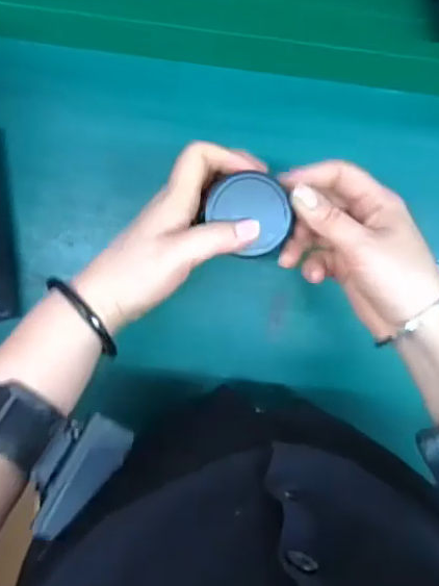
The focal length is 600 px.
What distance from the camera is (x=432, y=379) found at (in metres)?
0.365

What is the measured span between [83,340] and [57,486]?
79 mm

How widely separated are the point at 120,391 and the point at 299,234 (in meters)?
0.221

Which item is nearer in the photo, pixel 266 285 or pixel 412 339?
pixel 412 339

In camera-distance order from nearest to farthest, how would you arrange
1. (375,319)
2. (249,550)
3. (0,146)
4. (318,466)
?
(249,550), (318,466), (375,319), (0,146)

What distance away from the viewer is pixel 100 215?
1.746ft

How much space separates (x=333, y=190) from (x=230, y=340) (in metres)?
0.197

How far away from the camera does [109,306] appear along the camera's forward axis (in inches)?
14.00

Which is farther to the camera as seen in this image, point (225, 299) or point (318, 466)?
point (225, 299)

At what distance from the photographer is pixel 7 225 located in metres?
0.515

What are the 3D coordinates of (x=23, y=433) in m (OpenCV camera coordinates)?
(-0.105, 0.074, 0.330)

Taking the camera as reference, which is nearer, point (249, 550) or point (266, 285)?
point (249, 550)

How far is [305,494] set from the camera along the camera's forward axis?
0.946 feet

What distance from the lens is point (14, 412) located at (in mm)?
327

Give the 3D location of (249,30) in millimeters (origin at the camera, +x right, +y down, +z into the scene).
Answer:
(35, -307, 681)

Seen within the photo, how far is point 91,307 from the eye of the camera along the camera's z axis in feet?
1.164

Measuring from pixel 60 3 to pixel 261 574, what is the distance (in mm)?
648

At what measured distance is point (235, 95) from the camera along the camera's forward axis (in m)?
0.532

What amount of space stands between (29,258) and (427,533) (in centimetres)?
37.3

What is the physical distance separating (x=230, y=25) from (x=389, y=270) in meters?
0.452

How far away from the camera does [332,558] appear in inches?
9.37

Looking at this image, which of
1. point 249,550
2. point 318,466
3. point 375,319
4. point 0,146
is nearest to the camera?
point 249,550

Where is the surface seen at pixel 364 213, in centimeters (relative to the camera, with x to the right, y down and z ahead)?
(9.2, -5.0, 37.8)
